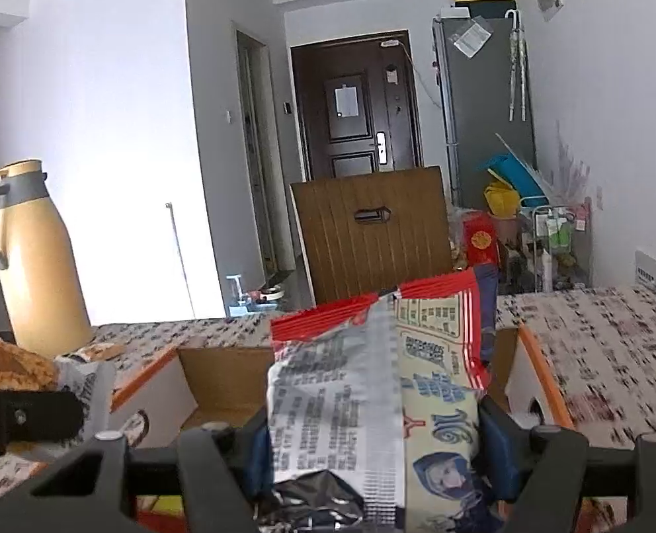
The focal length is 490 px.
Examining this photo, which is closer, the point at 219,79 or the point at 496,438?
the point at 496,438

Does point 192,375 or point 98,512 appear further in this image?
point 192,375

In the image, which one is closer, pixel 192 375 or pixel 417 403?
pixel 417 403

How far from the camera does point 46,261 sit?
26.46 inches

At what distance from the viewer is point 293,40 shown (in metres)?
4.559

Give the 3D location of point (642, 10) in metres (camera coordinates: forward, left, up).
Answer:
(1.054, -0.867, 0.754)

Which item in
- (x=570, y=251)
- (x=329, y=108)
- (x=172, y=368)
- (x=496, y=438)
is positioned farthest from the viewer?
(x=329, y=108)

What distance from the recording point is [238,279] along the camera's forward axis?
303.3cm

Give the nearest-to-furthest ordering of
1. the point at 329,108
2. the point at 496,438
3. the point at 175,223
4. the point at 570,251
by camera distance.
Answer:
the point at 496,438 → the point at 570,251 → the point at 175,223 → the point at 329,108

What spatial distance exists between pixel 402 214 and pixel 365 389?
1152 millimetres

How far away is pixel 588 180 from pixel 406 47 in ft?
10.317

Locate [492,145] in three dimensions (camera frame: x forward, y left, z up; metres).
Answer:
(2.899, -1.011, 0.765)

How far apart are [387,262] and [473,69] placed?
83.01 inches

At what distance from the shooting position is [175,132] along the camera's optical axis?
109.00 inches

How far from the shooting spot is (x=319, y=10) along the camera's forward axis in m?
4.412

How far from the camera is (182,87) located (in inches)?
106.26

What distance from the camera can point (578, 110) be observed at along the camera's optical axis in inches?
73.15

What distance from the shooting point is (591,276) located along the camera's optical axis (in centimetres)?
191.1

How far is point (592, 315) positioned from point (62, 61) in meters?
3.425

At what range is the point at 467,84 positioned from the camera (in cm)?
283.0

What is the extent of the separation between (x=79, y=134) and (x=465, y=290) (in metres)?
3.313

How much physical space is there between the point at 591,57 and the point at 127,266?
111.50 inches

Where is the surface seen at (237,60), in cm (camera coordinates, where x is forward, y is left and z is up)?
(342.9, 70.1, 153.6)
